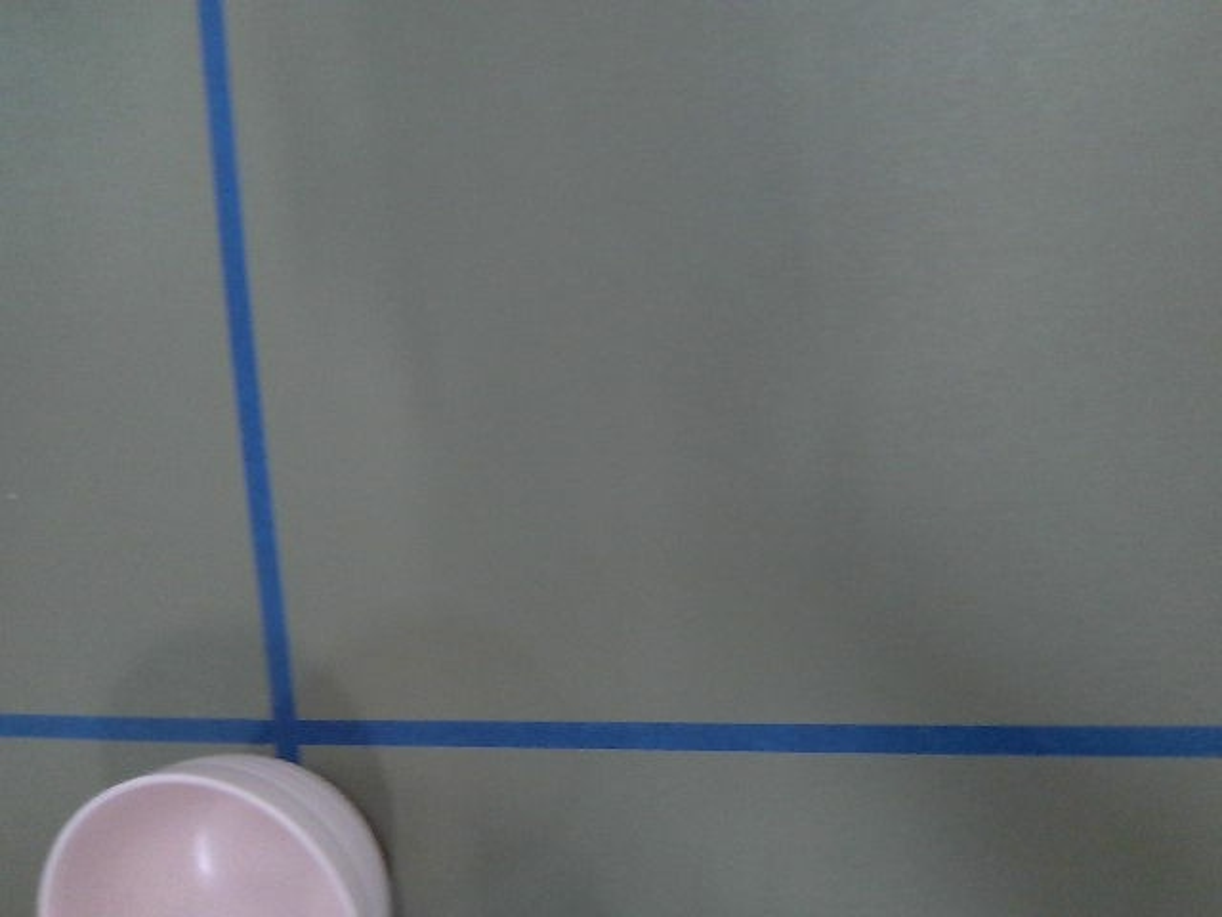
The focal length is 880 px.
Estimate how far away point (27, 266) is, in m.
0.34
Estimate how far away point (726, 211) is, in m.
0.28
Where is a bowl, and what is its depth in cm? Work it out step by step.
Location: (222, 835)
Edges: (58, 835), (371, 835)
Apparent span = 371 - 58 = 313 px
Actual span ≈ 10.8 cm
Depth = focal length · actual span / apparent span = 880 · 10.8 / 313 = 30.4 cm
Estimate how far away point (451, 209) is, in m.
0.30
